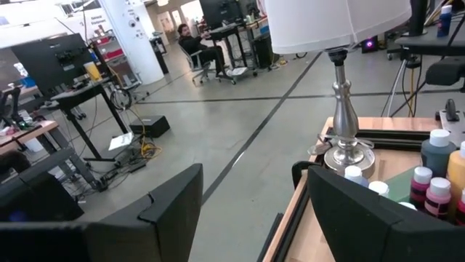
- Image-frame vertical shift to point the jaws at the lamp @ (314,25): up
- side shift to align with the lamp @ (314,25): right by 12.2 cm
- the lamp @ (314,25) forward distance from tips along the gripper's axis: 33.4 cm
